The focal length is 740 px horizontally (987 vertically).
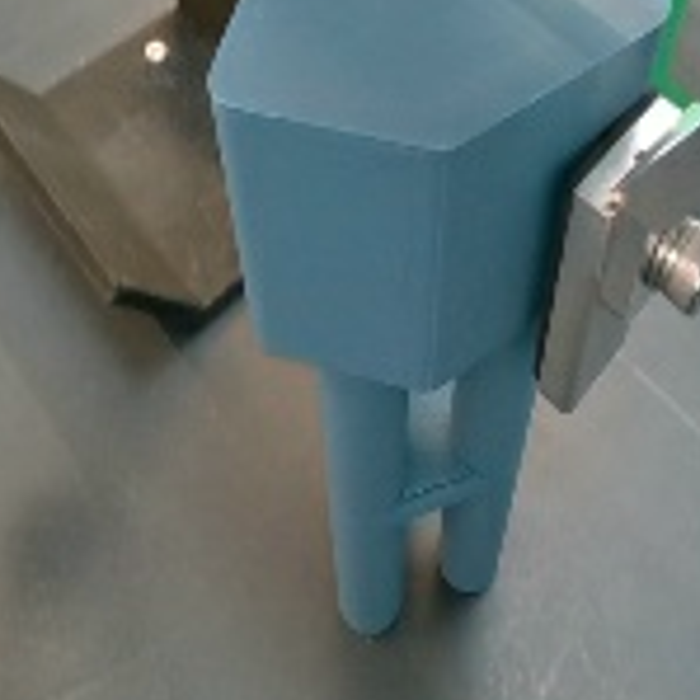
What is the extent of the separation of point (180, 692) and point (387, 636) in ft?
0.197

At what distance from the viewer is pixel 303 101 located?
0.357ft

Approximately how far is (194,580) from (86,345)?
0.082 metres

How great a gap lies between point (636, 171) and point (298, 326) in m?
0.060

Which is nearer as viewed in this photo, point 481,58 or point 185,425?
point 481,58

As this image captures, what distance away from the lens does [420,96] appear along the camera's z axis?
4.23 inches

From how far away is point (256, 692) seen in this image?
210 mm

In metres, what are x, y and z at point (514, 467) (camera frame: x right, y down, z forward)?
(0.043, 0.023, 0.188)

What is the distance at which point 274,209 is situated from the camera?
117mm

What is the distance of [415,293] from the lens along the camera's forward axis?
0.389ft

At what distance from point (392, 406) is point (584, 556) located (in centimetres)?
9.8

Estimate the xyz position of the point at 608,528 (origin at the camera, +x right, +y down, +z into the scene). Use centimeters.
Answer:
(8.2, 4.2, 22.7)

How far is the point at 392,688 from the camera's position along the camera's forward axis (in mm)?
208

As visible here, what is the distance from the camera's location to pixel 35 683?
21.4cm

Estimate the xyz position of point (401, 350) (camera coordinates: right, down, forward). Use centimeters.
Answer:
(0.9, 0.0, 12.7)

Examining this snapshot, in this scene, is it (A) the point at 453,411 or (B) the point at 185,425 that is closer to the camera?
(A) the point at 453,411

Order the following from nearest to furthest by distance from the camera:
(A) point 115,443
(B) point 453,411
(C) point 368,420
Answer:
1. (C) point 368,420
2. (B) point 453,411
3. (A) point 115,443

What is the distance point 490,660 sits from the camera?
0.210 metres

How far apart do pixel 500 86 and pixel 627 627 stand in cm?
15.1

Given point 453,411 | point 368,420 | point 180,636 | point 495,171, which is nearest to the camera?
point 495,171

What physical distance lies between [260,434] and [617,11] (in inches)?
6.41

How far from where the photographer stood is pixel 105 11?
355mm

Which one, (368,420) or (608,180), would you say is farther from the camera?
(368,420)
